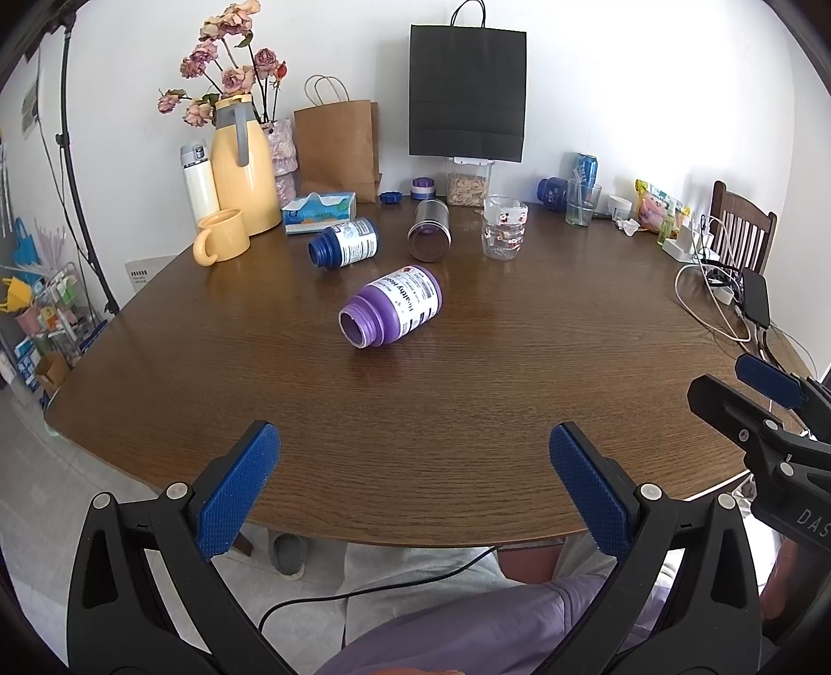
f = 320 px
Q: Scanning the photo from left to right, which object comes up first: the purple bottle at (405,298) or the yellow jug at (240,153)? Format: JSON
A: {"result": "the yellow jug"}
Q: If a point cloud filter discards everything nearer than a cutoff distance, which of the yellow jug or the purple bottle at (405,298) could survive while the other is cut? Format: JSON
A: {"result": "the yellow jug"}
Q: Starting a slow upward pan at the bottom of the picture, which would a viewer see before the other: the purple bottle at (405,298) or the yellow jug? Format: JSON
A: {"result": "the purple bottle"}
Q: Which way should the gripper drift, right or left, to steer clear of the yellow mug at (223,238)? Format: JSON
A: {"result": "right"}
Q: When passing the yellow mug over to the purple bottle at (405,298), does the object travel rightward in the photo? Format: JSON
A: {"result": "yes"}
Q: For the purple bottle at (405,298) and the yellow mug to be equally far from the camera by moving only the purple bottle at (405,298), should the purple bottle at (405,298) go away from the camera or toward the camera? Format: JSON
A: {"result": "away from the camera"}
